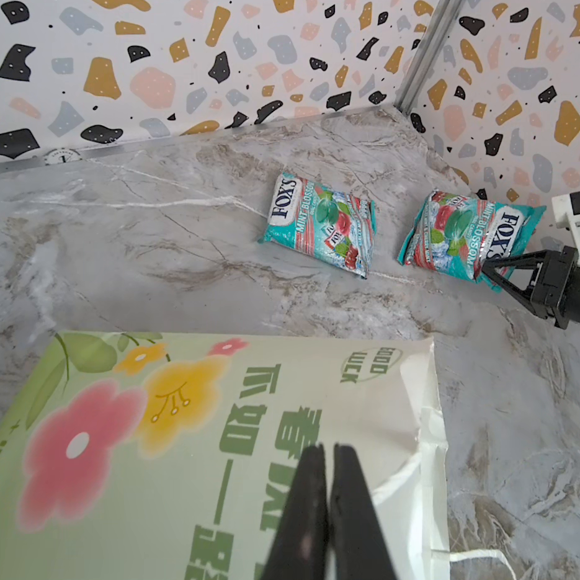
Input: After rotating the image 180 degrees, would the green packet @ x=129, y=478 be shown lower than the teal packet @ x=319, y=220?
Output: no
Input: Scanning the photo from the right edge inward, does the teal packet @ x=319, y=220 show up earlier than the green packet @ x=129, y=478?
Output: yes
Input: If this image were mirrored left-to-right, would the teal packet @ x=319, y=220 then be to the right or left of the green packet @ x=129, y=478?
Output: left
Input: Sorting objects by depth in ascending order, with depth measured from the camera, which comes last, the teal packet @ x=319, y=220 or the green packet @ x=129, y=478?
Output: the teal packet
